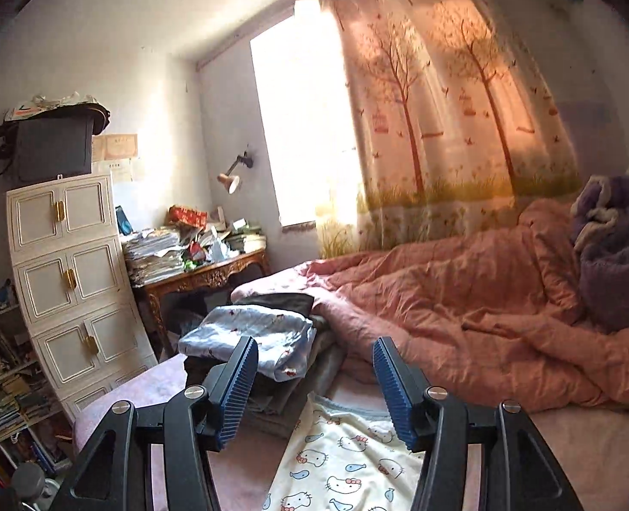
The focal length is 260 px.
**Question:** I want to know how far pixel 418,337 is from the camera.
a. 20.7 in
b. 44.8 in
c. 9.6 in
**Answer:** a.

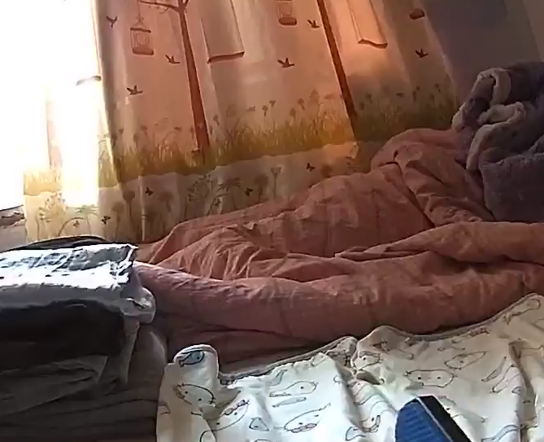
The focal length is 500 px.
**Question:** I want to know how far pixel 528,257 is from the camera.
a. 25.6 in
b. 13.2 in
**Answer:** a.

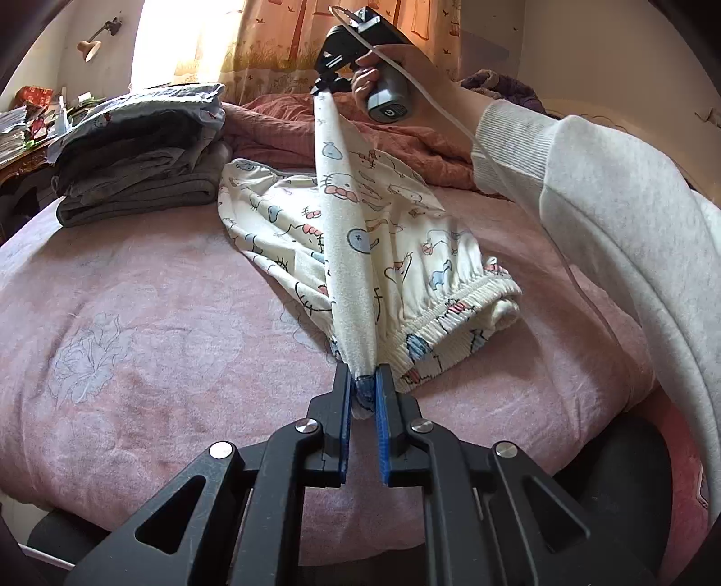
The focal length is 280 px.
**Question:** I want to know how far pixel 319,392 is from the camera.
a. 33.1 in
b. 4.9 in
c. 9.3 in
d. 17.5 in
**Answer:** b.

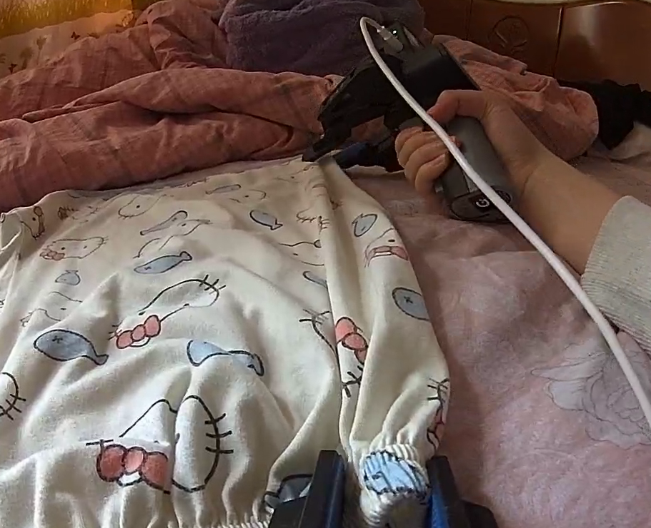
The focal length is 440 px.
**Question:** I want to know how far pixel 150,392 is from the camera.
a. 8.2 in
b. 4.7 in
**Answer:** b.

